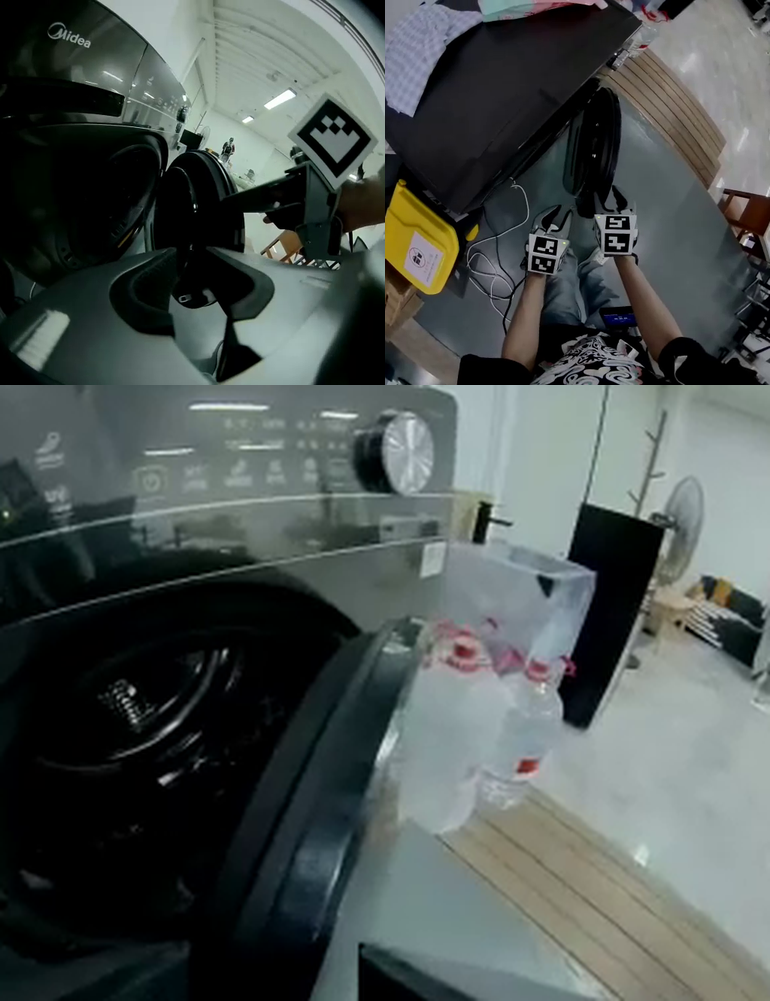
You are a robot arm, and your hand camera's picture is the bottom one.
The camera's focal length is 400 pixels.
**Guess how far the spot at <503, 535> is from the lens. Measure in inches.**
72.2 inches, roughly.

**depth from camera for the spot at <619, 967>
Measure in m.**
Roughly 0.864 meters from the viewpoint.

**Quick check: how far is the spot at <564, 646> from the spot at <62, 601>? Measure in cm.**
They're about 171.0 centimeters apart.

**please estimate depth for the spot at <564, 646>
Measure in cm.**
Its depth is about 162.7 centimeters.

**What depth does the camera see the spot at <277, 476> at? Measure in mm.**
237 millimeters, roughly.

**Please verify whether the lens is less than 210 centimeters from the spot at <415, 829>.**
yes

